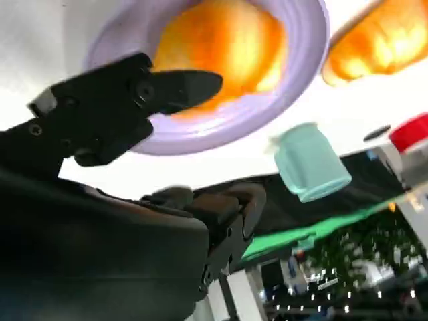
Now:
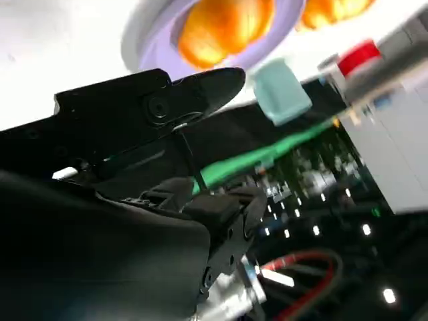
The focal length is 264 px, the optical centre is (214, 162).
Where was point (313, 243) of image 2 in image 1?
out of view
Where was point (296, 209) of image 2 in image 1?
[345, 303]
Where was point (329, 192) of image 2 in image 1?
[387, 289]
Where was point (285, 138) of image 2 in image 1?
[328, 219]
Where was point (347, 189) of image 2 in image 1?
[412, 290]
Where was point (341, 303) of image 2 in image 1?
out of view
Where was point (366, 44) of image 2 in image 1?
[425, 115]
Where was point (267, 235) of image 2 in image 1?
out of view
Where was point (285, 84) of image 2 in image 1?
[317, 153]
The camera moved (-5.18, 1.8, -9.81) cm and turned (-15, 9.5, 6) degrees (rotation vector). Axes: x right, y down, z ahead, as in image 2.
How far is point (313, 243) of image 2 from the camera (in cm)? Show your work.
Same point in image 1: out of view, so can't triangulate
Depth by eye ≈ 451.7 cm
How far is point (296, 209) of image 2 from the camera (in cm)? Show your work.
Same point in image 1: (345, 303)
Lens distortion: small
Without the rotation = (345, 303) rotated by (15, -9.5, -6) degrees = (294, 208)
Shift in x = 294 - 296 = -2 px, too small to triangulate
Depth by eye ≈ 459.8 cm
